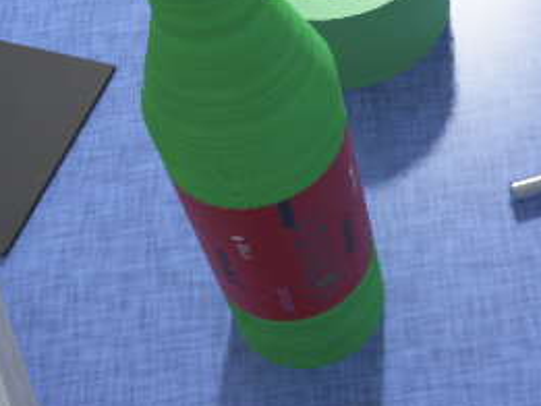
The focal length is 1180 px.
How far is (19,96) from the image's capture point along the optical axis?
0.551 meters

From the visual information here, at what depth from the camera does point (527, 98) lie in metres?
0.502

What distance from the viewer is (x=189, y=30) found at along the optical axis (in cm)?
31.2

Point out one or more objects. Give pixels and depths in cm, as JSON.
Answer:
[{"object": "bottle", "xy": [243, 102], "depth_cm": 32.7}]

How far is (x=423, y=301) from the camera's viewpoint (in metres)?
0.460
